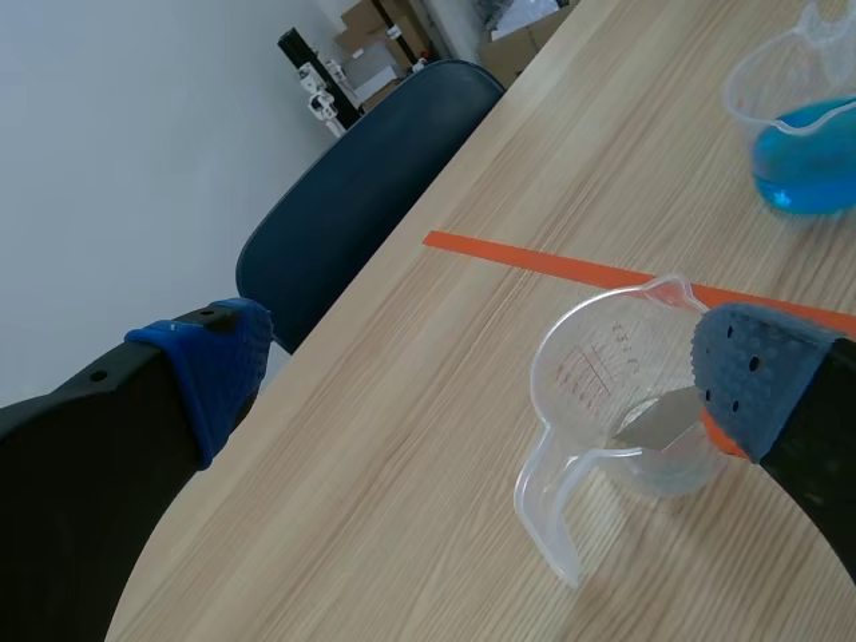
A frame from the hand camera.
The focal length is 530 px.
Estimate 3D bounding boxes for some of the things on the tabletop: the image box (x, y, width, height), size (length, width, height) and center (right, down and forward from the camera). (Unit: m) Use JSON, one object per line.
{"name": "clear plastic measuring cup", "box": [515, 276, 210, 311], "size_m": [0.130, 0.079, 0.086], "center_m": [0.103, 0.063, 0.269]}

